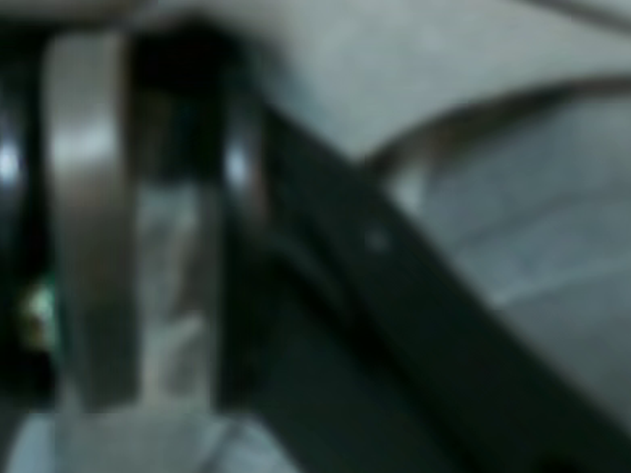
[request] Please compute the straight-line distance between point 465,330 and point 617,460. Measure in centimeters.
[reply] Estimated: 1.4 cm.
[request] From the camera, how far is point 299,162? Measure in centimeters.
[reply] Close to 8.9 cm.
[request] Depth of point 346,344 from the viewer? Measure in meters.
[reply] About 0.075 m.
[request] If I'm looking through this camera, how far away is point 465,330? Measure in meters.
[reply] It's 0.072 m away.
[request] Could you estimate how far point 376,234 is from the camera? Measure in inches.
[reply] Roughly 3.2 in from the viewpoint.
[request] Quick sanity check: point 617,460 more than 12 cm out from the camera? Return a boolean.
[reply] False
